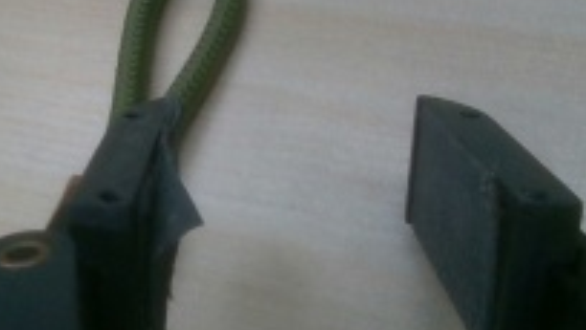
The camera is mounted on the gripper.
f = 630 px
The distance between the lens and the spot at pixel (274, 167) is 13.3 centimeters.
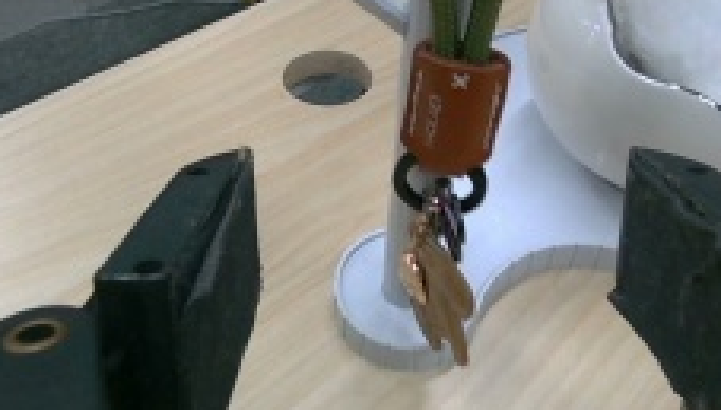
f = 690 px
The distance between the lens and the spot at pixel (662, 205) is 9.0 centimeters.
